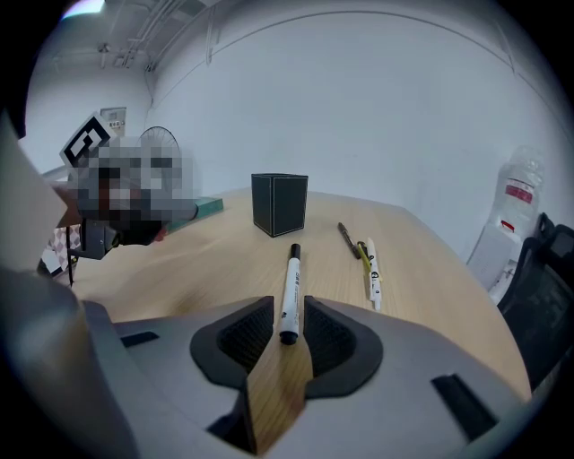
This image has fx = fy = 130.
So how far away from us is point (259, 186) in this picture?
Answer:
approx. 0.255 meters
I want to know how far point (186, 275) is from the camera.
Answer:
approx. 0.161 meters
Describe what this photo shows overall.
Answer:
A gripper with black fingers is positioned over a light wooden table, with a white and black marker between its fingers. A dark box stands further back, and a few other writing tools lie to the right. There is a plain white wall behind the table, and part of the left side is blurred out.
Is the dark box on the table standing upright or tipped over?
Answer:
The dark box is standing upright.
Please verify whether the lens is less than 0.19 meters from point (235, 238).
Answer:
no
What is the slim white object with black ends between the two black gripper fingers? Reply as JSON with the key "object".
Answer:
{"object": "marker"}
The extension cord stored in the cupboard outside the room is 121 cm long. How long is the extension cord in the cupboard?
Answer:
121 cm
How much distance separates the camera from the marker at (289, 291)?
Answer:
approx. 0.139 meters
